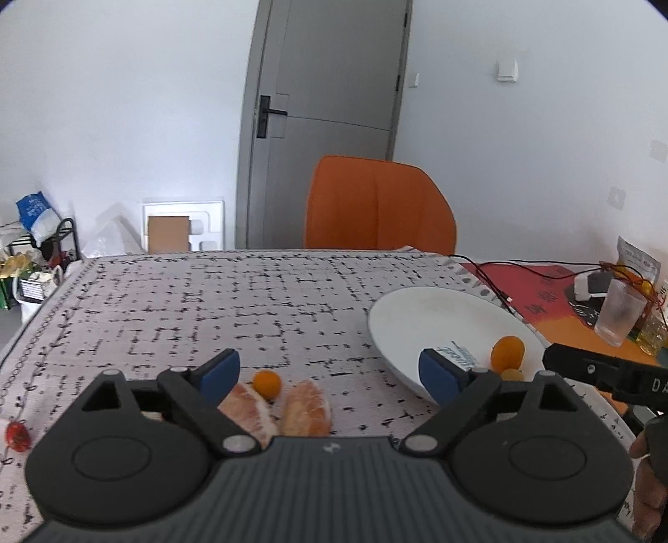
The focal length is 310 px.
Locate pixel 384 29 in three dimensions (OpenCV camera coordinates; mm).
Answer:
(313, -1472, 1375)

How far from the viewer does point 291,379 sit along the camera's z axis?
270mm

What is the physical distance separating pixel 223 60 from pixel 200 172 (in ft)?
2.07

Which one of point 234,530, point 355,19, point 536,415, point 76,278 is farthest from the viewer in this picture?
point 355,19

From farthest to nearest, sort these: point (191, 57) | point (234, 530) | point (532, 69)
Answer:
point (191, 57) → point (532, 69) → point (234, 530)

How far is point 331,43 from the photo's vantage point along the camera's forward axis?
4.444ft

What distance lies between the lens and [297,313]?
1.180ft

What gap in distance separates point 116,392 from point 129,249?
1.60m

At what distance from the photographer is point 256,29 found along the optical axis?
1205 mm

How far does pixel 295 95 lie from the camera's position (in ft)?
4.75

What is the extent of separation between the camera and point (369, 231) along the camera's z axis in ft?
2.79

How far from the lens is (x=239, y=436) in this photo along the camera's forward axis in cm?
6.2

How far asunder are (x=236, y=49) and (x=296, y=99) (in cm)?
45.1

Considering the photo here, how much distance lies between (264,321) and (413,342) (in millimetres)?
166

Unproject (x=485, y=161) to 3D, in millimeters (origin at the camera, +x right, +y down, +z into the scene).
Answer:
(613, -470, 1069)

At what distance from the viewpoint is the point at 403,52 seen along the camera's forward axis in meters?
1.46

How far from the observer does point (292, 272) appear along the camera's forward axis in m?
0.46

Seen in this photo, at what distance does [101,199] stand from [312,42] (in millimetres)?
1460

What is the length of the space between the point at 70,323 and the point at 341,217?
25.02 inches

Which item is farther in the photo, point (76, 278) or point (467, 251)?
point (467, 251)

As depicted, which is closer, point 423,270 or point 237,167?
point 423,270

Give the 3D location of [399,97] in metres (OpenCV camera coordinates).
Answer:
(0.403, -1.075, 1.595)

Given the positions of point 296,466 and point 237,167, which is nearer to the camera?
point 296,466
